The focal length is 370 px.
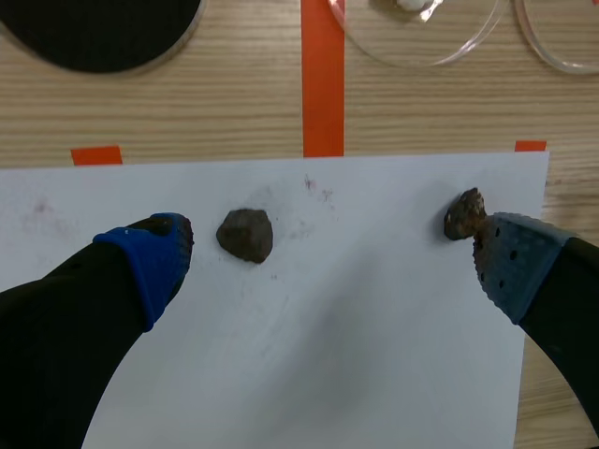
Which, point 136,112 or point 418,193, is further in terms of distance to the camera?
point 418,193

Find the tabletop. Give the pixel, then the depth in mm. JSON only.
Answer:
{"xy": [234, 104], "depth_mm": 165}

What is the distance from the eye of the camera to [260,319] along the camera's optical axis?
0.190 metres

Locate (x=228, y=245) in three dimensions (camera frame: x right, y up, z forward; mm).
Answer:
(-33, -7, 166)

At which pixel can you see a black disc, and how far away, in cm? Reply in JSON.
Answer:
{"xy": [94, 27], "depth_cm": 14.4}

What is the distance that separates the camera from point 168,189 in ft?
0.550

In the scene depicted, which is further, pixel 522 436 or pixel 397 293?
pixel 522 436

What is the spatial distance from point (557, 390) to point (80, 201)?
301 mm

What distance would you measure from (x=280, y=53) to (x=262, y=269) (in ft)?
0.333

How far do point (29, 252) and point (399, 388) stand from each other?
20.5cm

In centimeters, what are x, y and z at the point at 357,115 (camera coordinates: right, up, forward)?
(2.6, 5.6, 17.6)

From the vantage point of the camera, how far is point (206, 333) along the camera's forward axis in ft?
0.611

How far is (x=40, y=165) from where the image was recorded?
6.12 inches

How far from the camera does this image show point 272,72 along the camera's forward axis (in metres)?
0.165

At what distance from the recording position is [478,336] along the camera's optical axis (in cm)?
21.9

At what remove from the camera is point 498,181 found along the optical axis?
7.80 inches

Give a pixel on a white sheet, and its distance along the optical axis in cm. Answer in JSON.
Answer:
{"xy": [357, 355], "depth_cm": 20.6}

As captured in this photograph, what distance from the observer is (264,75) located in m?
0.164

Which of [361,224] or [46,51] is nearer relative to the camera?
[46,51]

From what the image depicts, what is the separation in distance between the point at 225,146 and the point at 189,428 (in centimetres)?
15.0
